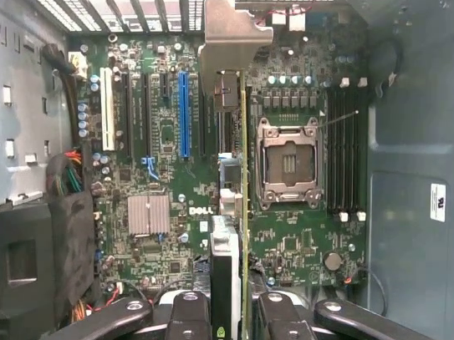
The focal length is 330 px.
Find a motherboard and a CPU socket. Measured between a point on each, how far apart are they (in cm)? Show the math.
Motherboard: at (167, 166), depth ~ 36.4 cm
CPU socket: at (288, 159), depth ~ 36.8 cm
Gap in the image plane ~ 13.5 cm
Depth gap = 36.8 - 36.4 = 0.4 cm
Total distance = sqrt(gap in the image plane**2 + depth gap**2) = sqrt(13.5**2 + 0.4**2) = 13.5 cm
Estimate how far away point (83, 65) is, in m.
0.339
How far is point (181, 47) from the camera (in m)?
0.357
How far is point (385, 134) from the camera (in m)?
0.345
